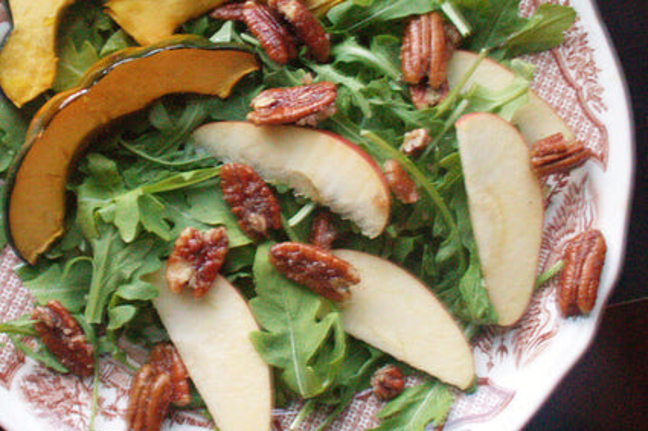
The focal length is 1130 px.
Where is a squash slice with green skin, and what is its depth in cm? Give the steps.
Location: (98, 114)
Edges: (6, 212), (205, 41)
Apparent size = √((205 - 6)² + (212 - 41)²) = 262 px
Real size ≈ 8.8 cm
Depth = focal length · real size / apparent size = 1130 · 8.8 / 262 = 38.0 cm
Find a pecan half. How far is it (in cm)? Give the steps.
Location: (426, 58)
Edges: (426, 14), (426, 107)
Apparent size = 107 - 14 = 93 px
Real size ≈ 3.2 cm
Depth = focal length · real size / apparent size = 1130 · 3.2 / 93 = 38.9 cm
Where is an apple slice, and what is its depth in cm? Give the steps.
Location: (502, 209)
Edges: (487, 114), (517, 319)
Apparent size = √((517 - 487)² + (319 - 114)²) = 207 px
Real size ≈ 7.1 cm
Depth = focal length · real size / apparent size = 1130 · 7.1 / 207 = 38.8 cm
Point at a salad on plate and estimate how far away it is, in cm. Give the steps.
Location: (270, 162)
Edges: (0, 93), (604, 249)
Apparent size = √((604 - 0)² + (249 - 93)²) = 624 px
Real size ≈ 21.5 cm
Depth = focal length · real size / apparent size = 1130 · 21.5 / 624 = 38.9 cm
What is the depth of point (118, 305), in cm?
39.3
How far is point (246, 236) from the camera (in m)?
0.39
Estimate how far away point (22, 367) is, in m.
0.40
